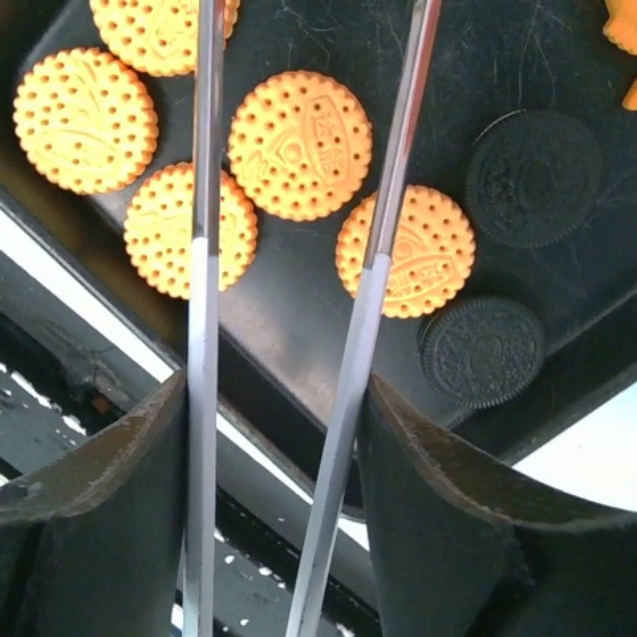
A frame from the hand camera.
Which side of the dark cookie at column 532, row 182, right or left in the camera view, faces away from the orange cookie at column 299, row 149?
Right
Suppose someone rolled the dark cookie at column 532, row 182 directly at the orange cookie at column 299, row 149. Would it head toward the left or right of the photo?
Left
